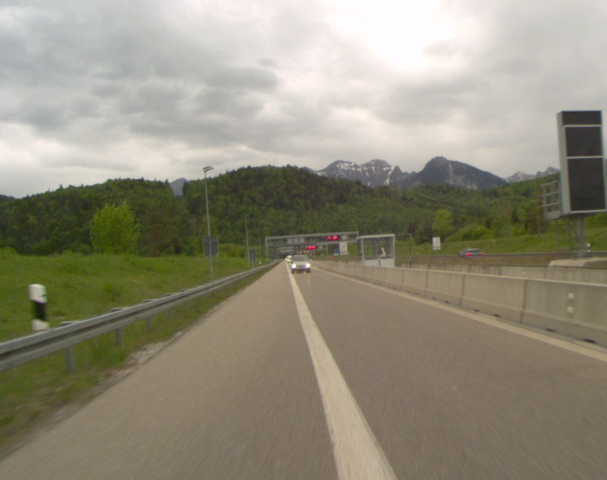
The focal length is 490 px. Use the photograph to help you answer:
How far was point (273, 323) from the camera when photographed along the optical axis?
41.2 ft

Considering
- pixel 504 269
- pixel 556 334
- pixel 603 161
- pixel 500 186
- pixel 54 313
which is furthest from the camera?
pixel 500 186

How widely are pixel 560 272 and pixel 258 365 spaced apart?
36.3ft

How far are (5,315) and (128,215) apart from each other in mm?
42607

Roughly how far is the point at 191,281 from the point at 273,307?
20.4m

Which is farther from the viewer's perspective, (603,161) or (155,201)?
(155,201)

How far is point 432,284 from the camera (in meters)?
15.7

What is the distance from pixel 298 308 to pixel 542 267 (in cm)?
845

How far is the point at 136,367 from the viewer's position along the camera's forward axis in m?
8.49

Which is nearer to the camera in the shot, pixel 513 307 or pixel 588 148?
pixel 513 307

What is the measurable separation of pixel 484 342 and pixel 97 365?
6364 millimetres

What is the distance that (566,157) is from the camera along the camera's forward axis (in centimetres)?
1405

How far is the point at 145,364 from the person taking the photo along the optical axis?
878 centimetres

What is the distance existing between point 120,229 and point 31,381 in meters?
48.9

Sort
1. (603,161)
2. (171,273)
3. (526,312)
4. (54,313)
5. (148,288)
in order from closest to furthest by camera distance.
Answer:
(526,312) → (603,161) → (54,313) → (148,288) → (171,273)

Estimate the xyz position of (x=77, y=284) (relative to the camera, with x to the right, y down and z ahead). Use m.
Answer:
(-8.99, 1.91, 22.11)

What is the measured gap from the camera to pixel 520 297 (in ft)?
31.1

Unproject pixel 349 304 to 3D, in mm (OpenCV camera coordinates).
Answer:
(1677, 2132, 16127)

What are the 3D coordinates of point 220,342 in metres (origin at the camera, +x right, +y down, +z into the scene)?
(-1.53, 2.06, 10.19)

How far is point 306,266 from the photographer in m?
50.8

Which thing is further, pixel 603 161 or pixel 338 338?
pixel 603 161

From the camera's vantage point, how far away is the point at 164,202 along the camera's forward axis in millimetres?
64576

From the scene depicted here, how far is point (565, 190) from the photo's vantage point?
14.4m
